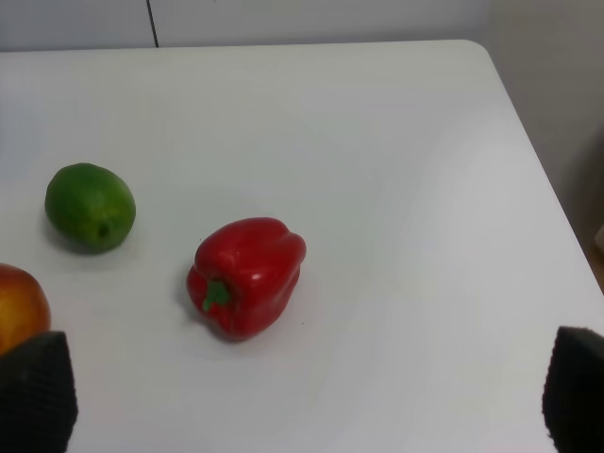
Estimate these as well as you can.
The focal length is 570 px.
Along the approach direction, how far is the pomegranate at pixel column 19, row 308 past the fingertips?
In the pointing direction, the distance still to close between the jaws and the pomegranate at pixel column 19, row 308 is 21.9 centimetres.
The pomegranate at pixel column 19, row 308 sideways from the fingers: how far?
Laterally, the pomegranate at pixel column 19, row 308 lies away from the gripper tips by 18.1 centimetres to the left.
